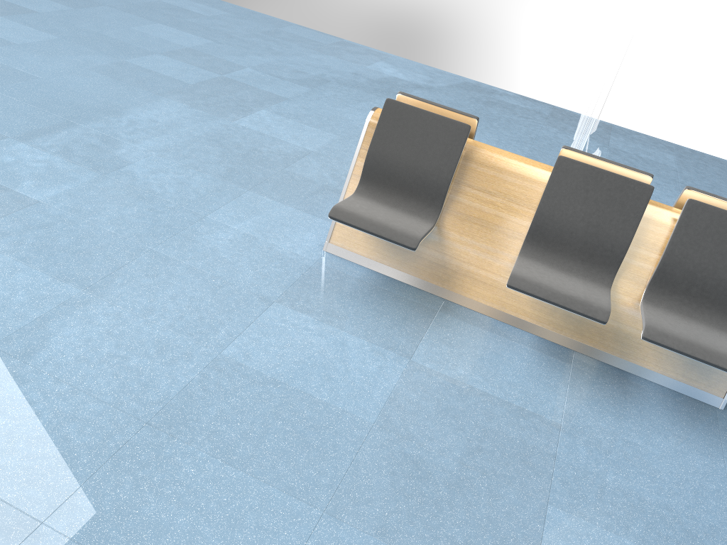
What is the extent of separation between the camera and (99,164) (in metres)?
3.98

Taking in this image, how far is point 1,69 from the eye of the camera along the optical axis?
4997 millimetres

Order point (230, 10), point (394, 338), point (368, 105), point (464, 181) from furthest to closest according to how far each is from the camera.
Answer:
point (230, 10)
point (368, 105)
point (464, 181)
point (394, 338)

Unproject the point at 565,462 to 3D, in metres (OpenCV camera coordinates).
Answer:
(0.85, 0.80, 2.64)

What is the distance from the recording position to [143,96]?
5.15 m

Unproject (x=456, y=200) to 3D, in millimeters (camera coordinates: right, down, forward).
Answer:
(507, -394, 3445)

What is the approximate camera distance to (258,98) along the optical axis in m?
5.73

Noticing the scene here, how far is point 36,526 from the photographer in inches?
75.5

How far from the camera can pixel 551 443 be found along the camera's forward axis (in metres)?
2.71

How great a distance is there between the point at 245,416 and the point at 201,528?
514mm

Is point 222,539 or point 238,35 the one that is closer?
point 222,539

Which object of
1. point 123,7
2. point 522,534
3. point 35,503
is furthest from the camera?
point 123,7

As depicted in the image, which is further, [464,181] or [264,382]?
[464,181]

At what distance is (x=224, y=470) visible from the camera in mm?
2236

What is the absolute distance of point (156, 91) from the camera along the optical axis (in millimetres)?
5333

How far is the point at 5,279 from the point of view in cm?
286

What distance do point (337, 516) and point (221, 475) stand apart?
433mm

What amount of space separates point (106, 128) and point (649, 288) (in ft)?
12.1

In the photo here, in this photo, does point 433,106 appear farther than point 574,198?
Yes

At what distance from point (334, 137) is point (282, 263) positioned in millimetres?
2153

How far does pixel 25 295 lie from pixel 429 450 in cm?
189

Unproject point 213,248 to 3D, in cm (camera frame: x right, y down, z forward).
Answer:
(-82, -13, 345)

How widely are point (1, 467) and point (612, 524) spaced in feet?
7.18
